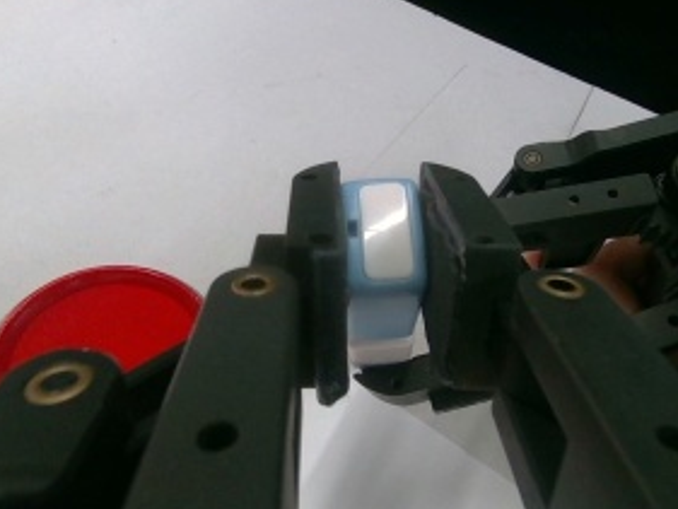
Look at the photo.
> Let me know the depth of the point at (x=580, y=334). (Unit: metres) No need to be exact. Format: JSON
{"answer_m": 0.07}
> I'm wondering how far the point at (x=556, y=170) is from the point at (x=329, y=100). (Unit: metres) No need to be exact. Format: JSON
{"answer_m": 0.22}
> From the camera, how far is the point at (x=266, y=109)? (Unit: metres) No need to be exact. Format: JSON
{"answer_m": 0.32}
> What distance separates the point at (x=406, y=447) from the camera? (Unit: metres) No need to be exact. Format: JSON
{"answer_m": 0.19}
> Let me know whether the point at (x=329, y=100) is farther from the camera than 0.15 meters. Format: JSON
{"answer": true}
> Give me the depth of the point at (x=367, y=288). (Unit: metres) No need to be exact. Format: JSON
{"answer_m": 0.10}
